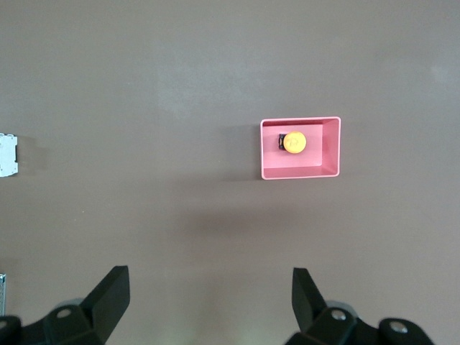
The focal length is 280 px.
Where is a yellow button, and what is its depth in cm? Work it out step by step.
Location: (295, 141)
Edges: (283, 142), (305, 142)
Apparent span = 305 - 283 = 22 px
Physical span ≈ 3.9 cm
Distance from the camera = focal length * physical span / apparent span = 280 * 3.9 / 22 = 49.6 cm
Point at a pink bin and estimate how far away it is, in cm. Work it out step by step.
Location: (318, 161)
Edges: (260, 149), (339, 146)
Apparent span = sqrt((339 - 260)^2 + (149 - 146)^2) = 79 px
Physical span ≈ 14.9 cm
Distance from the camera = focal length * physical span / apparent span = 280 * 14.9 / 79 = 52.8 cm
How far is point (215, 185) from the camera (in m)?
0.57
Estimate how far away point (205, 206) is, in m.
0.58
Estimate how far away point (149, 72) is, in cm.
53.4
